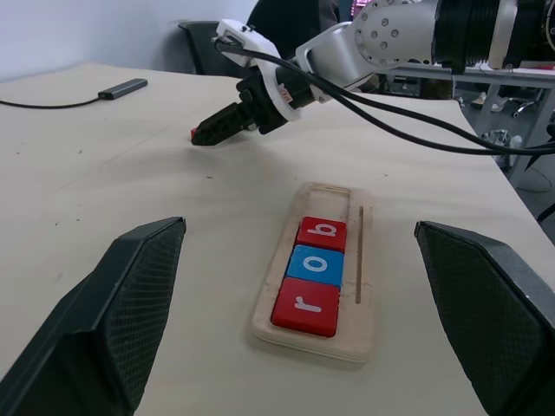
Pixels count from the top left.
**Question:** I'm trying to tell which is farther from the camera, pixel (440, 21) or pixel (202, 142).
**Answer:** That would be pixel (202, 142).

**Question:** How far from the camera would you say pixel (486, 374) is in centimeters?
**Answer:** Roughly 7.0 cm.

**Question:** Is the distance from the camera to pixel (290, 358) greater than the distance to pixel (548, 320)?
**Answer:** Yes.

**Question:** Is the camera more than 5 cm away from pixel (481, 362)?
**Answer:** Yes.

